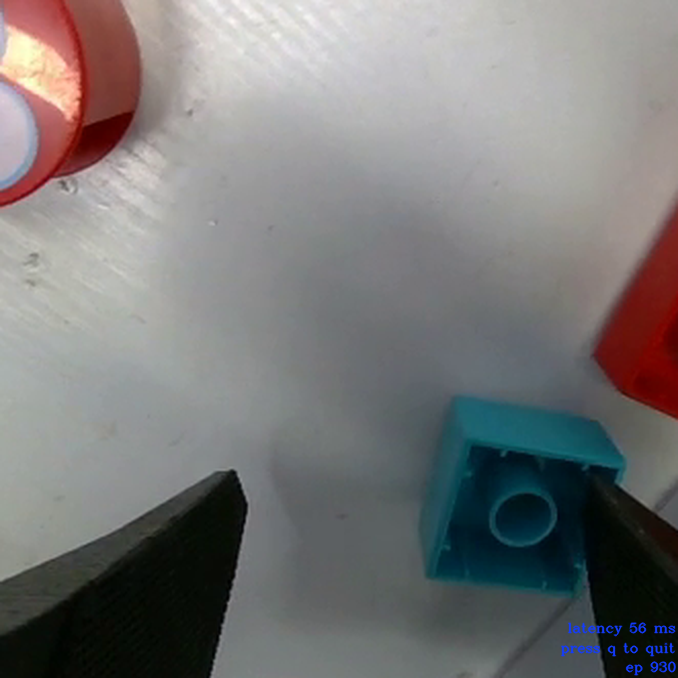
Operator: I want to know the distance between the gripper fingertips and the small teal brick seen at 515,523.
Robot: 2.3 centimetres
